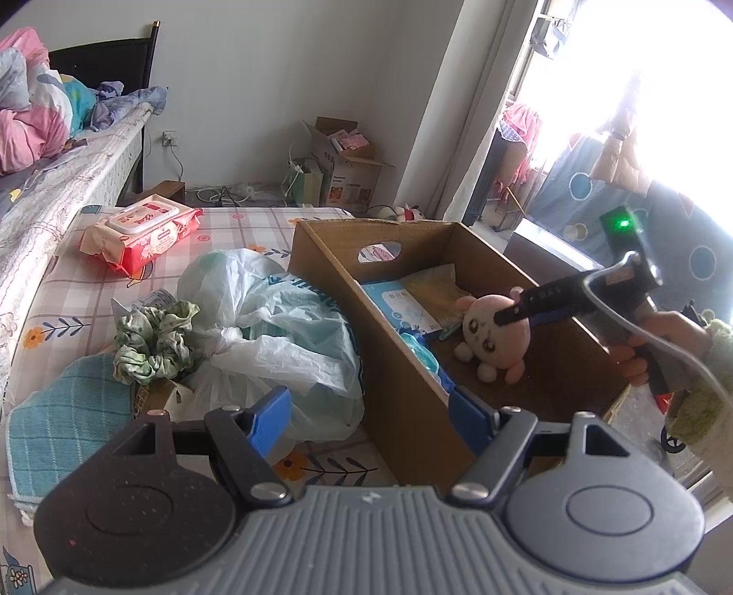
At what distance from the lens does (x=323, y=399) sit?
255 millimetres

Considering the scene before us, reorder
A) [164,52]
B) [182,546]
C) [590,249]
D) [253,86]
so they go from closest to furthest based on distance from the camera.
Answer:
[182,546]
[164,52]
[253,86]
[590,249]

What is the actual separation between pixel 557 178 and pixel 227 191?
7.594 feet

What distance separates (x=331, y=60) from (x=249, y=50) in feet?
1.605

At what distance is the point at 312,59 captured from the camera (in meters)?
1.550

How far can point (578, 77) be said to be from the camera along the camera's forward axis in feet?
5.867

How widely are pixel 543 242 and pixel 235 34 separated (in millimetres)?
1878

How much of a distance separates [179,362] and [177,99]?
186.8cm

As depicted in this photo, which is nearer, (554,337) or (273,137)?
(554,337)

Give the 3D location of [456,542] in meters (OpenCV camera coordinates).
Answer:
(0.014, 0.039, 0.046)

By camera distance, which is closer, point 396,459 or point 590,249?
point 396,459

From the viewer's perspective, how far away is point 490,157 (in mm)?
1876

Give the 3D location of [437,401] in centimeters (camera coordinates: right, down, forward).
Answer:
(4.9, 6.6, 24.1)

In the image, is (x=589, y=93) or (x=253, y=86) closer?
(x=253, y=86)

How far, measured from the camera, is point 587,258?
1.371 m

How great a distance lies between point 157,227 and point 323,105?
1.773 metres

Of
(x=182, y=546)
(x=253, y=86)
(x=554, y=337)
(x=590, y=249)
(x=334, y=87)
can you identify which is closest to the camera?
(x=182, y=546)

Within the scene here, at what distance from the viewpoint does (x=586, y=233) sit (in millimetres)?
2043

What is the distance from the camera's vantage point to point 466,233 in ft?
1.759

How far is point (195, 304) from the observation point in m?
0.272

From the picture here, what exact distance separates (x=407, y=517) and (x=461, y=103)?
1.904m

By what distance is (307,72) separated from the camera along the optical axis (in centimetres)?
159.6

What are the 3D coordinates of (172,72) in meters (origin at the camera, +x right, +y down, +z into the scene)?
(-1.054, -1.272, 1.246)
